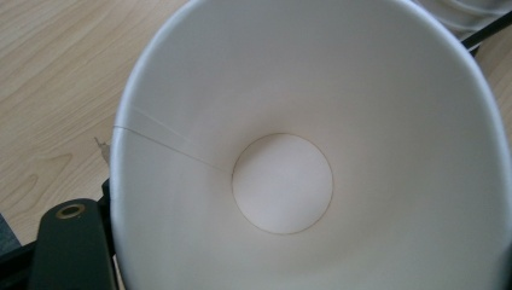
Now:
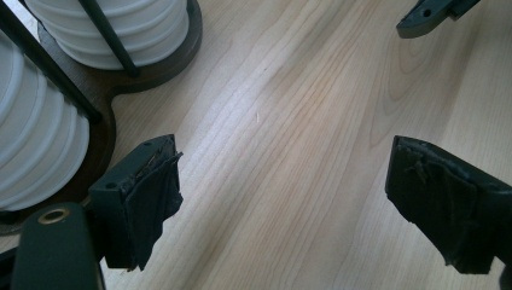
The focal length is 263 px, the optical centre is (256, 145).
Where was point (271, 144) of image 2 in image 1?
out of view
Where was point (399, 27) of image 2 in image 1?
moved
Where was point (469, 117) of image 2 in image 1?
out of view
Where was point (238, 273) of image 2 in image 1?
out of view
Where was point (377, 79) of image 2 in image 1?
out of view
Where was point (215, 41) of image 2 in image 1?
out of view
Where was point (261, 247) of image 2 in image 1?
out of view
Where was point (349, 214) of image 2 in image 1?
out of view
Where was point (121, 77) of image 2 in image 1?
out of view
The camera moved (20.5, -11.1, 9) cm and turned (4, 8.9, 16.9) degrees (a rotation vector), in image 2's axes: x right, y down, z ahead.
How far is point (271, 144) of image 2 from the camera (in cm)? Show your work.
In image 1: out of view, so can't triangulate
Estimated depth ~ 17.7 cm
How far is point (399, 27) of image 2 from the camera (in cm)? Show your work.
In image 1: it moved, so can't triangulate
Estimated depth ~ 12.2 cm
